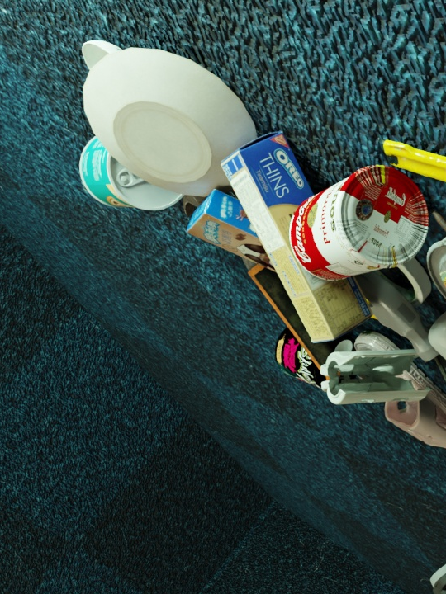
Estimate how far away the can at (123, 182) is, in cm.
92.6
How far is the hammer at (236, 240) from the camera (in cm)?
97.7
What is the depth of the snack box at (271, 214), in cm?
75.5
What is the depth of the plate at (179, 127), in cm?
77.9
